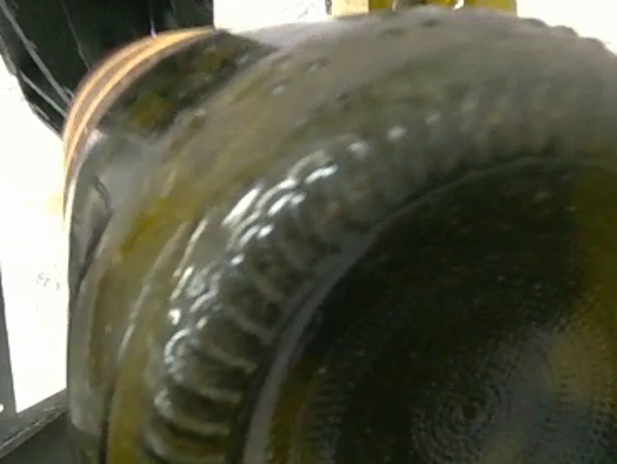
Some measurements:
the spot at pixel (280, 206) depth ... 2 inches
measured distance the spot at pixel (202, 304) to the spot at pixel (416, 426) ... 1 inch
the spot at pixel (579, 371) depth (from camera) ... 3 inches
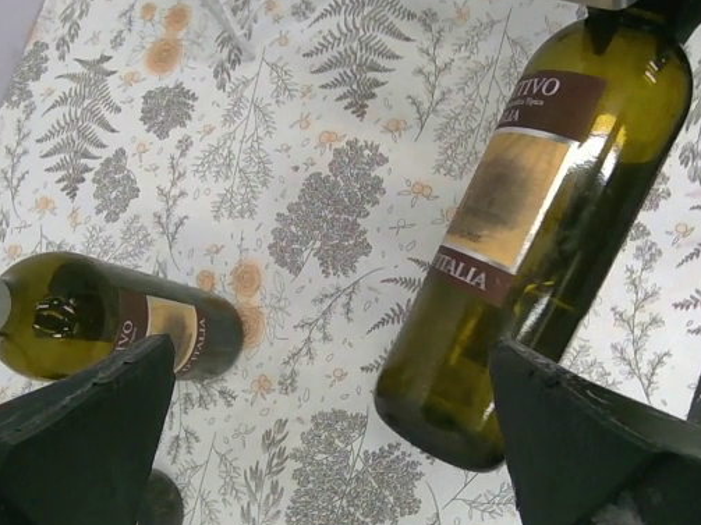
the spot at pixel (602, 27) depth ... 9 inches
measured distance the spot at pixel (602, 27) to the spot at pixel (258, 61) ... 14 inches
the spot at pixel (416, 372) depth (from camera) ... 10 inches
